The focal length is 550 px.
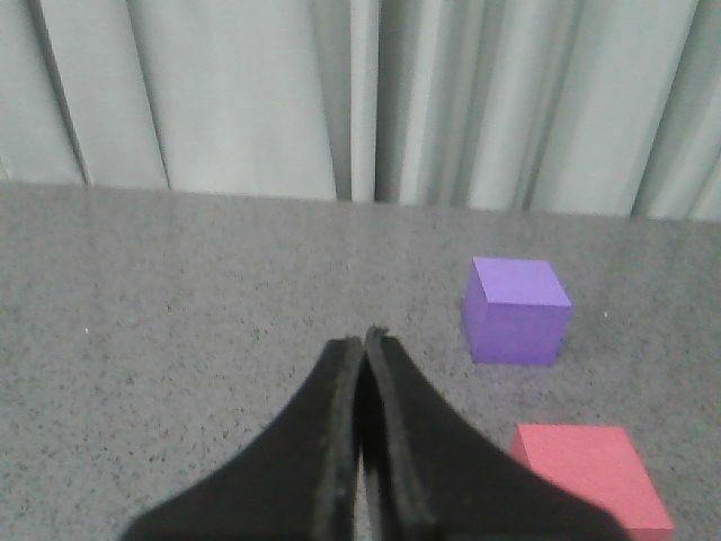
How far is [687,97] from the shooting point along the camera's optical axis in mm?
604

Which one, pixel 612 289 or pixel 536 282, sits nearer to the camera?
pixel 536 282

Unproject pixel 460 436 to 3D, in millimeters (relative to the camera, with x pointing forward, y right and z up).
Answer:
(77, 14, -27)

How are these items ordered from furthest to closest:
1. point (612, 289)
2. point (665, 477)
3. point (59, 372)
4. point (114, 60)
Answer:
point (114, 60) → point (612, 289) → point (59, 372) → point (665, 477)

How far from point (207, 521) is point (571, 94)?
63.9cm

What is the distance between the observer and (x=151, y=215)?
23.21 inches

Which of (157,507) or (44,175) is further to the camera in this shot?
(44,175)

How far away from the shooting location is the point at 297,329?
44.6 centimetres

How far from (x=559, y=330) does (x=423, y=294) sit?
12.8cm

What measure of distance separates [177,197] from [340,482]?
0.602 metres

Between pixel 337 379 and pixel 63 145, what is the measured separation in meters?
0.629

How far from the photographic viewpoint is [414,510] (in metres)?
0.062

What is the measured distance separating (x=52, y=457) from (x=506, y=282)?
322mm

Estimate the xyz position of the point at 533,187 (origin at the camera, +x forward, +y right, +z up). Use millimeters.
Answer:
(680, 211, 71)

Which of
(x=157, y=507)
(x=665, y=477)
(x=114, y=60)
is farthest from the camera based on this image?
(x=114, y=60)

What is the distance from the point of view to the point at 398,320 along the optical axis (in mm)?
463

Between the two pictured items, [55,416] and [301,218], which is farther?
[301,218]

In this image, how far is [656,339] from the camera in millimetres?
461

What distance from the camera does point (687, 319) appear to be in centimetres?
48.8

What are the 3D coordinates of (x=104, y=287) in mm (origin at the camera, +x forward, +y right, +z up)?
(478, -221, -37)

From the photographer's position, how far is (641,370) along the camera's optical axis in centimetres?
42.9

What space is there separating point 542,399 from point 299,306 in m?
0.206

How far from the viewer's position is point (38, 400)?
37.1cm
